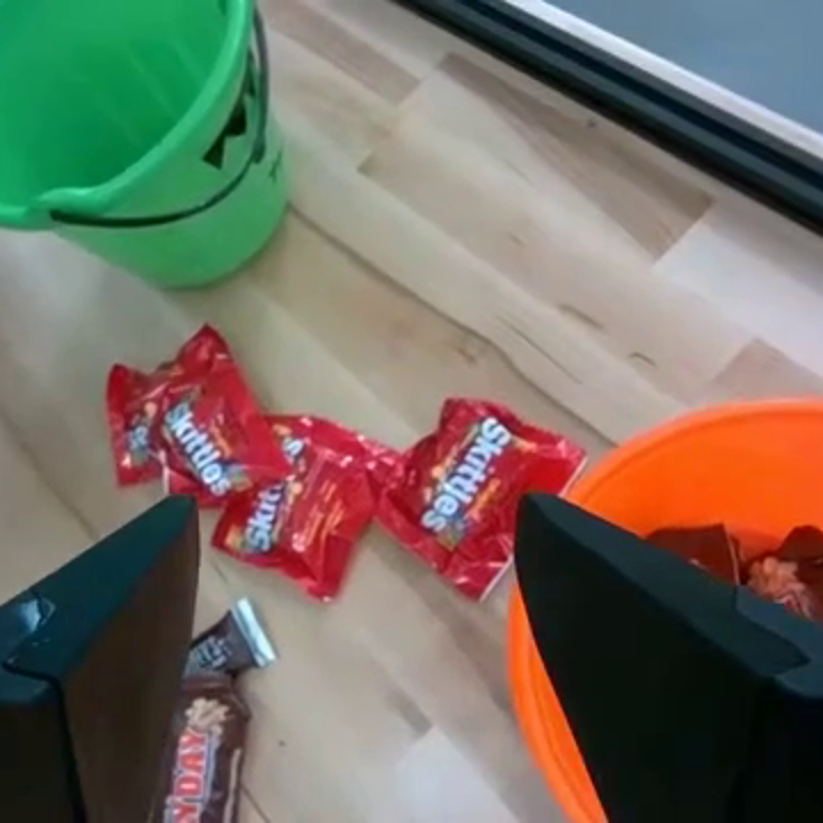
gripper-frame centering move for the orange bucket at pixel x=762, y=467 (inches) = right by 5.3; down by 1.8
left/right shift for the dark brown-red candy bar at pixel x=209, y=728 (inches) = left by 2.1
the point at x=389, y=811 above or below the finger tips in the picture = below
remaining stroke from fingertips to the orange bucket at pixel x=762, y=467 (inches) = 4.6
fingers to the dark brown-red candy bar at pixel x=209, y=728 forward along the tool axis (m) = 0.162
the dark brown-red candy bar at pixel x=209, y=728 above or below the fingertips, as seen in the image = below
